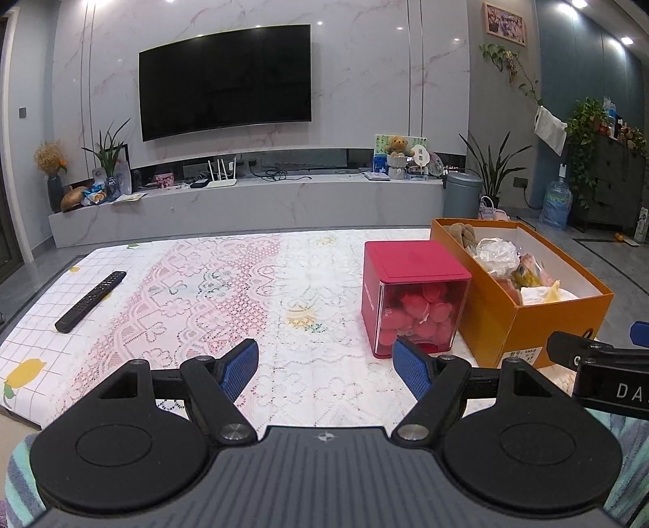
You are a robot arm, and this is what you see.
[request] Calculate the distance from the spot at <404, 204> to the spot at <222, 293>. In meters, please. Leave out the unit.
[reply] 1.60
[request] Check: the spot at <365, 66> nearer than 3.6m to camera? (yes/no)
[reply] Yes.
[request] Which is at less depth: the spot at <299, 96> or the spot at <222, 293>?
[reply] spot at <222, 293>
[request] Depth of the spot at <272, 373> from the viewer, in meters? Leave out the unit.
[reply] 0.35
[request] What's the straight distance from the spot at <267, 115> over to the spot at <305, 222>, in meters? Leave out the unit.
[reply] 0.73
